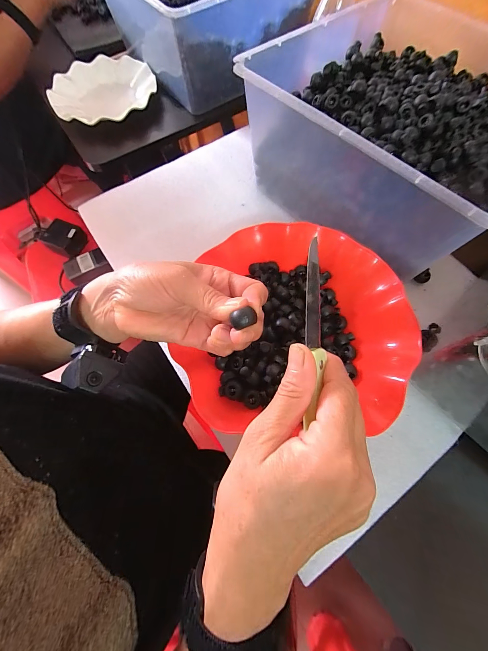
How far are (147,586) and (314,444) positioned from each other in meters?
0.322

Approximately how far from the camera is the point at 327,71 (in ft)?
1.121

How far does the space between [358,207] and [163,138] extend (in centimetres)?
37.0

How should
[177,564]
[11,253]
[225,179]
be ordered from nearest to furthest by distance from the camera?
[177,564]
[225,179]
[11,253]

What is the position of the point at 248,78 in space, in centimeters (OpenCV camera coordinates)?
(0.4, -25.0, 27.3)

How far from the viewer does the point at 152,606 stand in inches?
11.91

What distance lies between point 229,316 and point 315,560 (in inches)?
9.01

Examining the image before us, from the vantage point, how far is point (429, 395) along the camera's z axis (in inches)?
11.07

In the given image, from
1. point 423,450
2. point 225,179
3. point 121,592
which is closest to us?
point 121,592

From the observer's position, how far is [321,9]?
369 mm

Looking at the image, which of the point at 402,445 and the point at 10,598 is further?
the point at 402,445

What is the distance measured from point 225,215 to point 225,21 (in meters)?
0.287

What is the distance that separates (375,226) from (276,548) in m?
0.296

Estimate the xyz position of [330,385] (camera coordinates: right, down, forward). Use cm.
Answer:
(5.2, 3.6, 16.6)

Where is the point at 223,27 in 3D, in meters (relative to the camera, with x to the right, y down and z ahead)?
(-0.030, -0.441, 0.398)

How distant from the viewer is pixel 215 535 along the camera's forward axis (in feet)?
0.500

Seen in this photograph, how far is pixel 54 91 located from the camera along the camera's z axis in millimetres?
479

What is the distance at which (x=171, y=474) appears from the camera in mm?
393

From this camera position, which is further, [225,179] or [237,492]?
[225,179]

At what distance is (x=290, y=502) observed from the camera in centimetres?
13.7

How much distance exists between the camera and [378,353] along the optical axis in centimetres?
27.3

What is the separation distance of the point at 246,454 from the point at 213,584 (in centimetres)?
6.7

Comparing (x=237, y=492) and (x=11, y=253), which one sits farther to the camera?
(x=11, y=253)
